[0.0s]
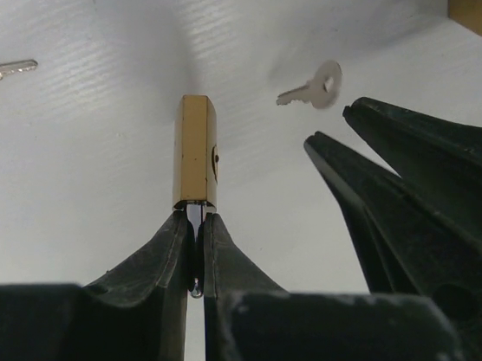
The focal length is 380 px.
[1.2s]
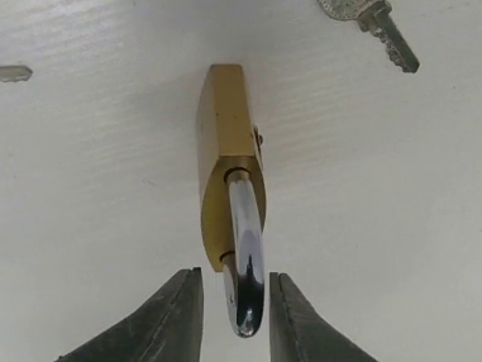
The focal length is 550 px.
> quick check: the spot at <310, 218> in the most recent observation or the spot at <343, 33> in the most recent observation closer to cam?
the spot at <343, 33> in the most recent observation
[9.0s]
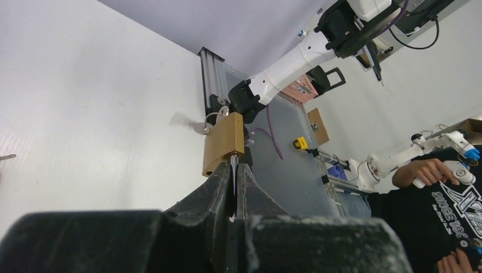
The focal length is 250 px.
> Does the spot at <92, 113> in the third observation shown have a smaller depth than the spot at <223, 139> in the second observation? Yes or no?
no
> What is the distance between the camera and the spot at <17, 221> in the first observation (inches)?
about 8.5 inches
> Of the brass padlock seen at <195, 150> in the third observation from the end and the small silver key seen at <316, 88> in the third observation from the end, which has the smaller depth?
the brass padlock
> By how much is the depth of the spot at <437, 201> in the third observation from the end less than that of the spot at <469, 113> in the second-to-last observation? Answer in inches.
3.0 inches
